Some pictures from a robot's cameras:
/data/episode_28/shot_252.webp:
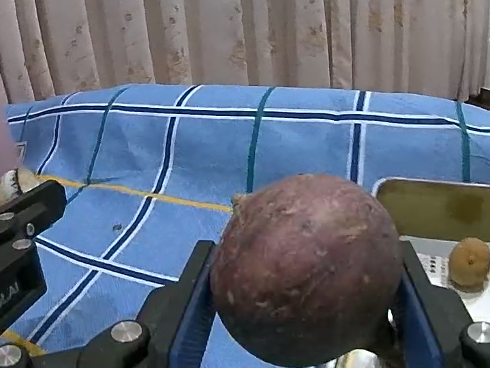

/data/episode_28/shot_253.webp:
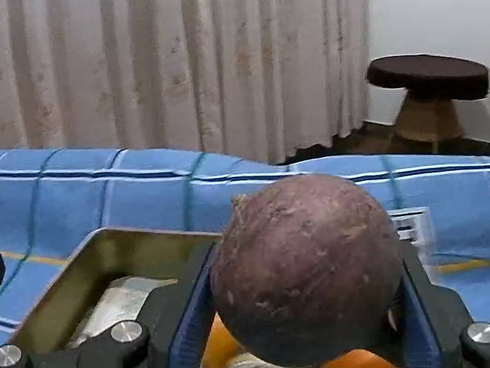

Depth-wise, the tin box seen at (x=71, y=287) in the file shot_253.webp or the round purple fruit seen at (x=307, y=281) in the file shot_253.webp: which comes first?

round purple fruit

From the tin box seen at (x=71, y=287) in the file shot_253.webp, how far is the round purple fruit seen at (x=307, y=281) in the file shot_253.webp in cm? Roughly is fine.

21

